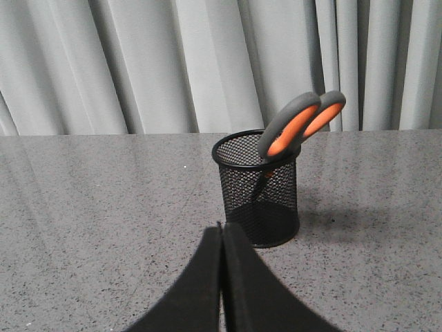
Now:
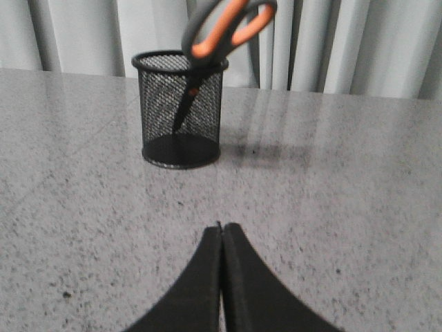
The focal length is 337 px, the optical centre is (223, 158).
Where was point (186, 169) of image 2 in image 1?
[269, 247]
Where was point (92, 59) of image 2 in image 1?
[169, 119]
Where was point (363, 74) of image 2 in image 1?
out of view
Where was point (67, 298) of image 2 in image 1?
out of view
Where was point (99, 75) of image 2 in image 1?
[176, 133]
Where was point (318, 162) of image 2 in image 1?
[403, 230]
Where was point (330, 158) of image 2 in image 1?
[416, 224]
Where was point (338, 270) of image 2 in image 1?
out of view
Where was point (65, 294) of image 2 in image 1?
out of view
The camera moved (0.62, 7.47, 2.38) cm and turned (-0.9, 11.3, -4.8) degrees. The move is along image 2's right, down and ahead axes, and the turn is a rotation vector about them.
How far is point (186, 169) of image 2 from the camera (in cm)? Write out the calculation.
Match in image 1: (269, 247)
Lens distortion: small
With the camera's turn undone = (269, 247) rotated by (0.9, -11.3, 4.8) degrees = (195, 242)
Disparity in y = 242 - 169 = 73 px
Pixels from centre = 242 - 158 = 84 px
Depth = (focal length * move down - pixels from centre * move ahead) / disparity = (337 * 7.47 - 84 * 2.38) / 73 = (2517.39 - 199.92) / 73 = 2317.47 / 73 = 31.7 cm
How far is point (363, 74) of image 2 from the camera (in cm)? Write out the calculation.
Match in image 1: out of view, so can't triangulate
Depth by eye: about 58.6 cm
